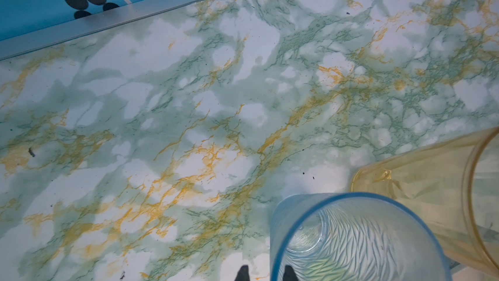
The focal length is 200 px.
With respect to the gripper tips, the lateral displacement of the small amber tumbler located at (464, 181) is 10 centimeters right.
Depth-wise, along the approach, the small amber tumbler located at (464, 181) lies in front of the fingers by 2 centimeters.
